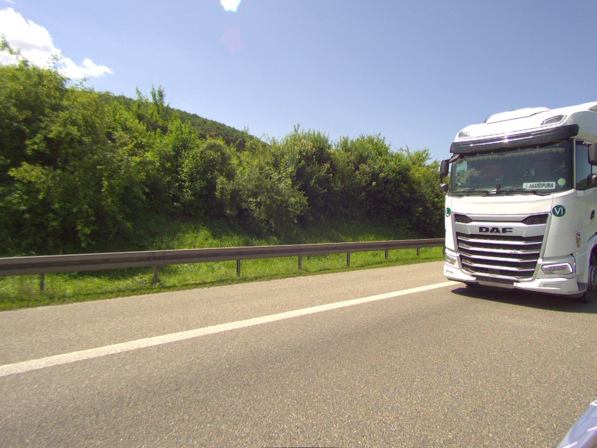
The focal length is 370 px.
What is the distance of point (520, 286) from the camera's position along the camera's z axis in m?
6.72

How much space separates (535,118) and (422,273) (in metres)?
4.88

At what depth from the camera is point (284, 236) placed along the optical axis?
14.5 meters

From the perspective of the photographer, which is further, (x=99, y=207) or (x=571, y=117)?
(x=99, y=207)

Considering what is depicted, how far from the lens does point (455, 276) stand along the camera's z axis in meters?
7.71

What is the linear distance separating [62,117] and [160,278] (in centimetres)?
470

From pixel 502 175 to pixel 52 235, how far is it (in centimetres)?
1111

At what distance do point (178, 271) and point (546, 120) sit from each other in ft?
29.4

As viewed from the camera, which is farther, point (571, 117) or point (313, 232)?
point (313, 232)

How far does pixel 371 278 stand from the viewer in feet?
30.6

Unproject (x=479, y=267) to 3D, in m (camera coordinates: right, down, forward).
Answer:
(3.60, 0.82, 7.31)

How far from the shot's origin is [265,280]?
9.10 meters

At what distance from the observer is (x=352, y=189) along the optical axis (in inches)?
744

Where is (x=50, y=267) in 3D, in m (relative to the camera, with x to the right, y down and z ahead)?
(-4.44, 0.74, 6.72)

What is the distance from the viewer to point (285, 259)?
34.5 feet

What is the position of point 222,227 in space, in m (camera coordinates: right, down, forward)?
(-2.71, 0.10, 13.23)

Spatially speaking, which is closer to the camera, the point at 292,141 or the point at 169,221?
the point at 169,221

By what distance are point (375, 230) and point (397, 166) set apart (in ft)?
13.3

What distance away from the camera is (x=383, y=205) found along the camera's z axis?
19.9 metres

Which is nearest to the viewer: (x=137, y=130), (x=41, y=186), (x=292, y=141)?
(x=41, y=186)

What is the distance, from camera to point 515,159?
27.6 feet

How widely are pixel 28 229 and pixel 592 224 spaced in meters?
12.2

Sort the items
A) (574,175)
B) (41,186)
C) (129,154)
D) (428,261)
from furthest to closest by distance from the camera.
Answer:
(428,261), (129,154), (41,186), (574,175)
